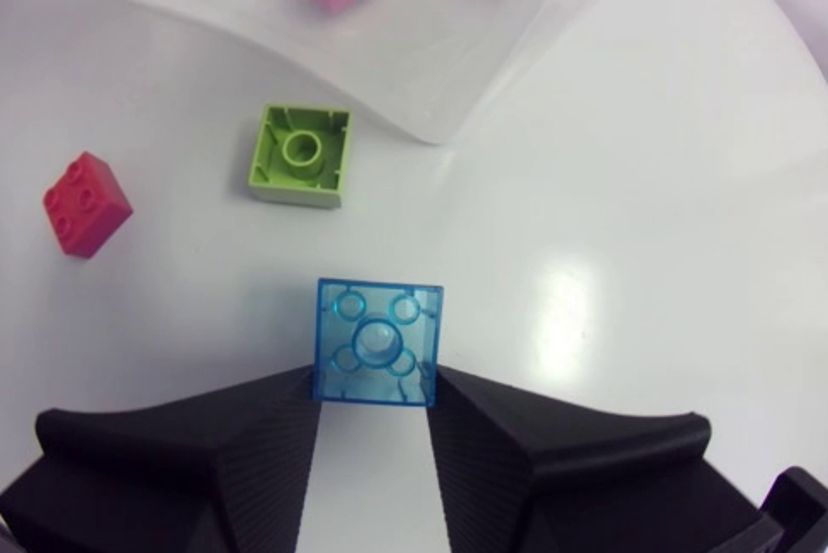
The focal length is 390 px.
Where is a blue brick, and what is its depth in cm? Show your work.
Pixel: (379, 341)
Edge pixels: (315, 339), (437, 346)
Size in the image = sqrt((437 - 315)^2 + (346 - 339)^2) = 122 px
True size ≈ 3.1 cm
Distance from the camera = focal length * true size / size in the image = 390 * 3.1 / 122 = 9.9 cm
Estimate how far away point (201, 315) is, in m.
0.137
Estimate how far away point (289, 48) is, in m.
0.151
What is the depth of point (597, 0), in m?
0.168
